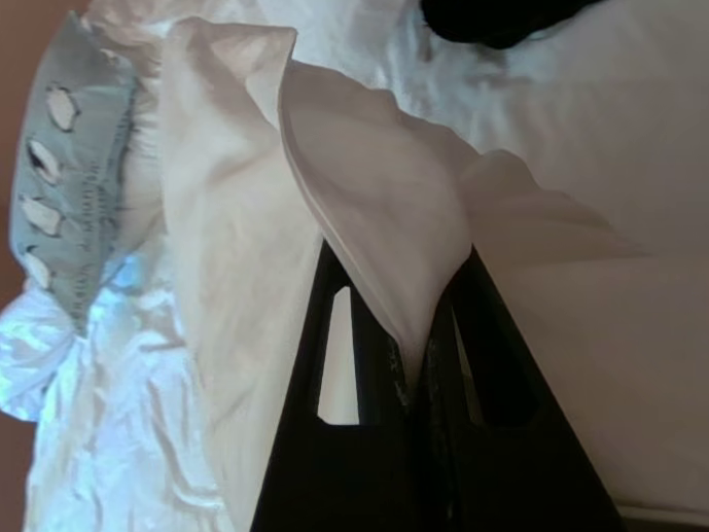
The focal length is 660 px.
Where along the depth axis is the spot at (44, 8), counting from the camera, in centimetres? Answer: Around 225.8 centimetres.
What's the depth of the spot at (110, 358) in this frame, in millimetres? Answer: Around 1362 millimetres.
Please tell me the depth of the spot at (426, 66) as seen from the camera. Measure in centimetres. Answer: Around 71.9 centimetres.
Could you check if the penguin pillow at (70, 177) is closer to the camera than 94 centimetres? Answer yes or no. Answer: No.
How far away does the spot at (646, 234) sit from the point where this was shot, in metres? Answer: Around 0.459 metres.
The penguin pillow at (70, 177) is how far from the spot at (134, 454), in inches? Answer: Around 20.3 inches.
